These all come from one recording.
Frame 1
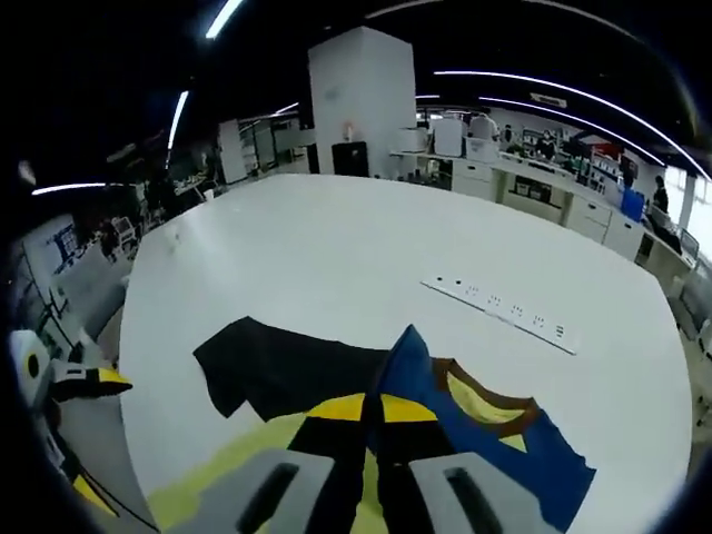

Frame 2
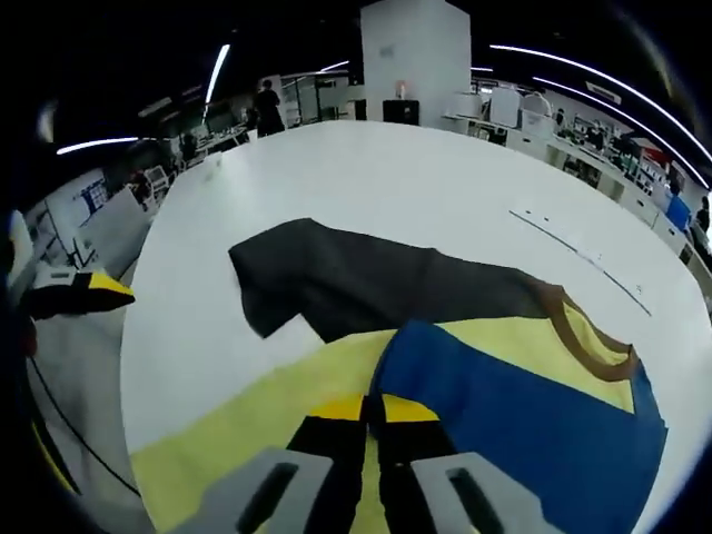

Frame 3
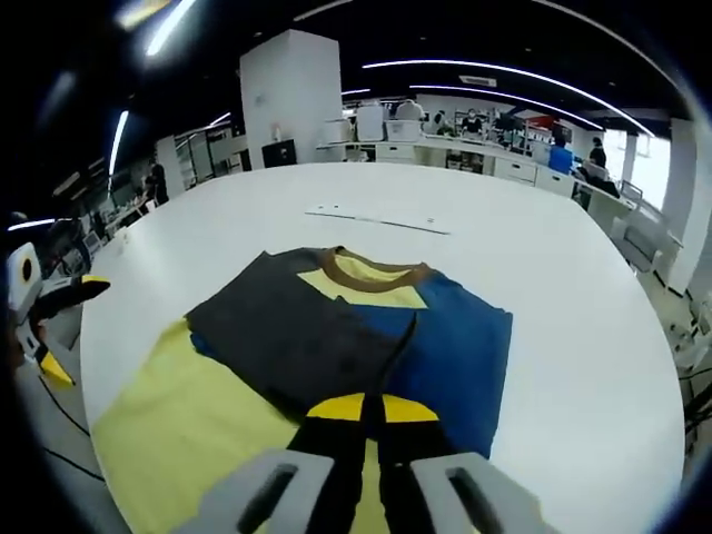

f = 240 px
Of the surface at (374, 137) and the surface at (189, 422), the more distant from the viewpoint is the surface at (374, 137).
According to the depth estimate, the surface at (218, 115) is 3609mm from the camera.
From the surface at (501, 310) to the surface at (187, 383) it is 326mm.
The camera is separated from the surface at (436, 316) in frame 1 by 340mm.
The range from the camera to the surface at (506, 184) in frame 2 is 397mm.
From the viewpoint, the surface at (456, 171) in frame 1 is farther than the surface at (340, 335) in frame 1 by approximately 1578mm.
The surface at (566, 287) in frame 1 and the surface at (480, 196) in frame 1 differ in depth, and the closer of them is the surface at (566, 287) in frame 1.
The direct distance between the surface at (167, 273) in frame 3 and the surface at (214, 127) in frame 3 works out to 6190mm.
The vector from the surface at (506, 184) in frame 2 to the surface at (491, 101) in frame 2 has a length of 1992mm.
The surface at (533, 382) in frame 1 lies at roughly 229mm from the camera.
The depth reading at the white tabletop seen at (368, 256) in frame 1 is 486mm.
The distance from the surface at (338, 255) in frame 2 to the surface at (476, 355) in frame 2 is 155mm.
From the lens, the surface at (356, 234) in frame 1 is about 574mm away.
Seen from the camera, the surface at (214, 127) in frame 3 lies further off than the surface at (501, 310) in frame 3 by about 3614mm.
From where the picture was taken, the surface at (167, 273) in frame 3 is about 334mm away.
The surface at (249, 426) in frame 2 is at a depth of 125mm.
